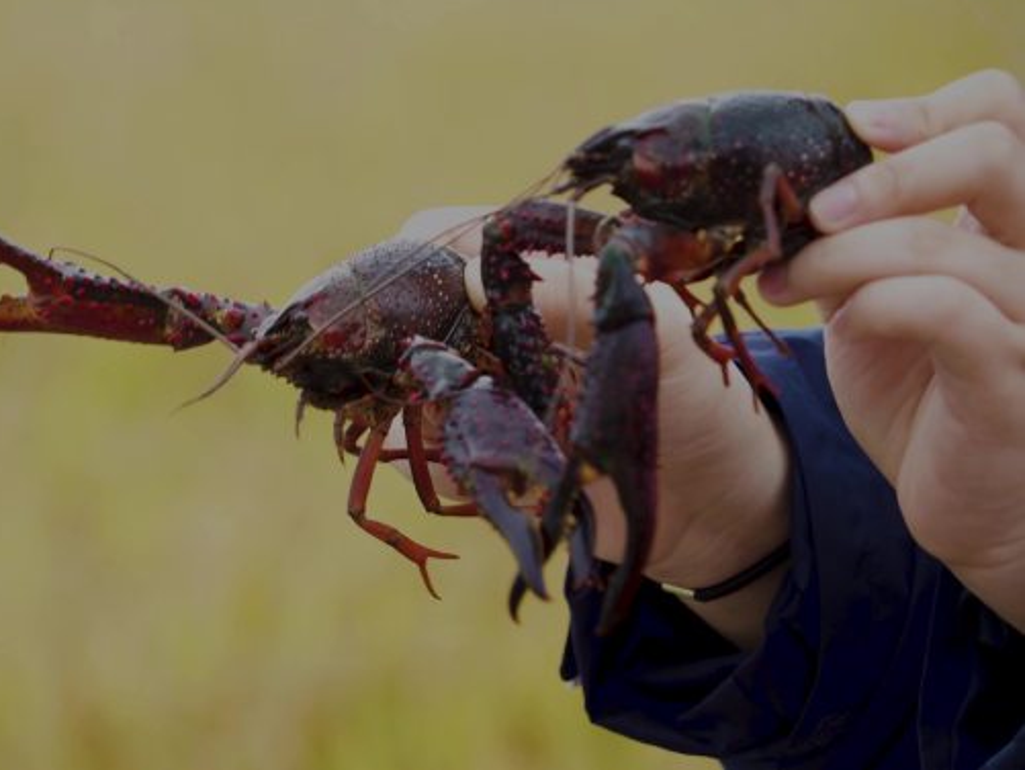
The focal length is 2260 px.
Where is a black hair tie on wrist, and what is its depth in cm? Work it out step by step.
Location: (733, 578)
Edges: (678, 596), (790, 555)
Apparent span = sqrt((790 - 678)^2 + (596 - 555)^2) = 119 px
Actual span: about 3.2 cm
Depth = focal length * actual span / apparent span = 2260 * 3.2 / 119 = 60.8 cm
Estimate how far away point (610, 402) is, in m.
0.407
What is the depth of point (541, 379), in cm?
47.1
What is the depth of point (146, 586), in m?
0.787
